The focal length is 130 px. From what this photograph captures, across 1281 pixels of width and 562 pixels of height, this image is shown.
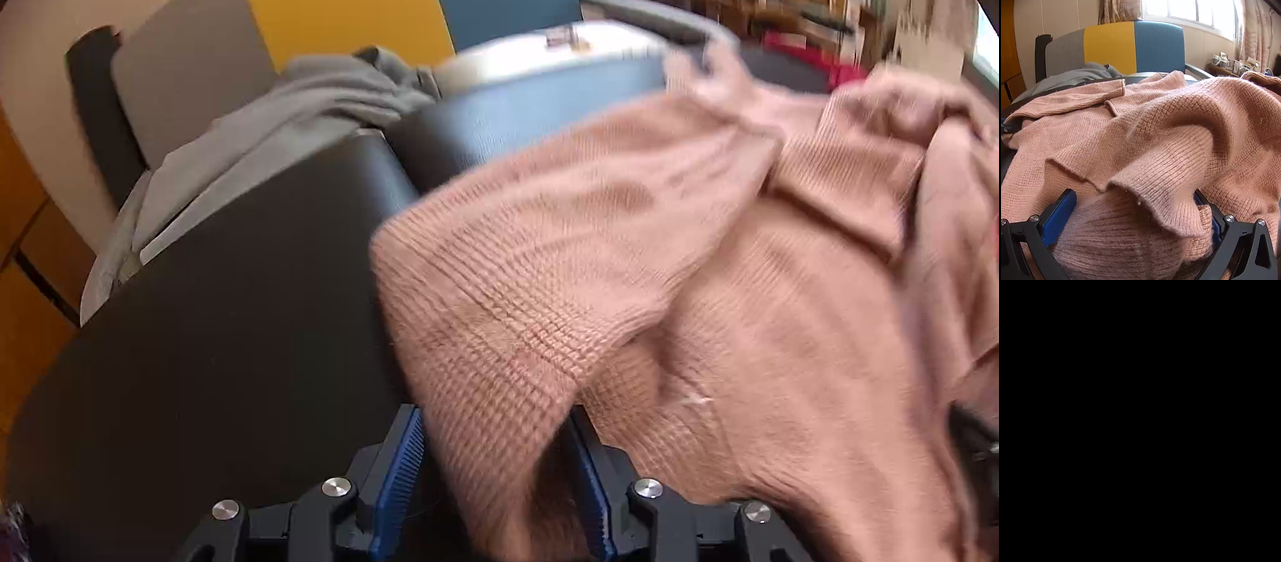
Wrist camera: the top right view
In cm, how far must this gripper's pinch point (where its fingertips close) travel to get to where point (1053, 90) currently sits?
50.8

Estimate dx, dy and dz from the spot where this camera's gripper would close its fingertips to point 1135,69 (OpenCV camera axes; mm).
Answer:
(-28, -581, 781)

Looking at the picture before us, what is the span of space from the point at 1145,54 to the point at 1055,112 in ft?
2.998

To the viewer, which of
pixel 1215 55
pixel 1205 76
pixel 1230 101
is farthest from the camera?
pixel 1215 55

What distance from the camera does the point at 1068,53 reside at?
787 millimetres

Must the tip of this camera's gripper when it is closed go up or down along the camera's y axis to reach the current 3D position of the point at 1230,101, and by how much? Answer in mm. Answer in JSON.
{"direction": "up", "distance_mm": 79}

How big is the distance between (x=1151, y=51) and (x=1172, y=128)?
1.012 meters

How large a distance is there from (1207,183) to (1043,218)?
0.119 m

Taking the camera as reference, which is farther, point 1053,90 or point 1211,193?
point 1053,90

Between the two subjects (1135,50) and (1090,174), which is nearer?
(1090,174)

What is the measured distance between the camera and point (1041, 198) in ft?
0.303

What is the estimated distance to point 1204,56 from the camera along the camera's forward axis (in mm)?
1081

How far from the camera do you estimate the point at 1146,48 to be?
2.718ft

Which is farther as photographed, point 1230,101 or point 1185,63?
point 1185,63

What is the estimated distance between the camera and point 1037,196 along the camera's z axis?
9.2cm

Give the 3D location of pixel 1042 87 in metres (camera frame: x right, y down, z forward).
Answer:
(-0.666, -0.386, 0.675)

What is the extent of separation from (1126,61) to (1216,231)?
1047 mm

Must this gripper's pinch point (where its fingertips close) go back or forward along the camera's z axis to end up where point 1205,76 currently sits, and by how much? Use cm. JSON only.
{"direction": "forward", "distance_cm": 50.1}

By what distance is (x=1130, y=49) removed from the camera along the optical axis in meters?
0.821

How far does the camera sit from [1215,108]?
7.4 centimetres

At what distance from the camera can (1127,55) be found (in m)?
0.844

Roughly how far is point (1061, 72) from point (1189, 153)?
46.96 inches

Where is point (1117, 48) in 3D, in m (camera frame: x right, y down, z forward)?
(-0.157, -0.692, 0.809)

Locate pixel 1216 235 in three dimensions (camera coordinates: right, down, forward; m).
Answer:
(0.044, 0.052, 0.051)

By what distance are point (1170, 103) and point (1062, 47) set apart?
120.4 cm

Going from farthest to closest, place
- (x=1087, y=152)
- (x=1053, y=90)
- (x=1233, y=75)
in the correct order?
(x=1233, y=75) → (x=1053, y=90) → (x=1087, y=152)

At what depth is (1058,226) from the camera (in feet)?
0.199
